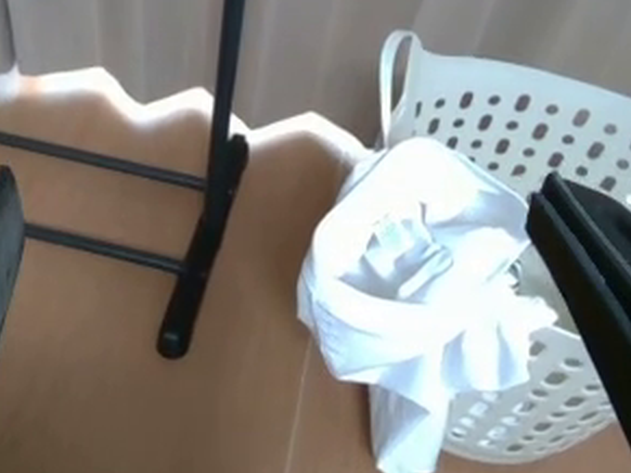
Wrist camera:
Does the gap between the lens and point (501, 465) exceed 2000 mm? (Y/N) N
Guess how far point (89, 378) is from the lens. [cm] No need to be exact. 83 cm
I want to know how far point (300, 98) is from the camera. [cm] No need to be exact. 117 cm
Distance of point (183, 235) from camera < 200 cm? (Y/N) Y
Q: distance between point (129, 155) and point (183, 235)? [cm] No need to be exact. 19 cm
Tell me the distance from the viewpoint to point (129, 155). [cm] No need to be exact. 109 cm
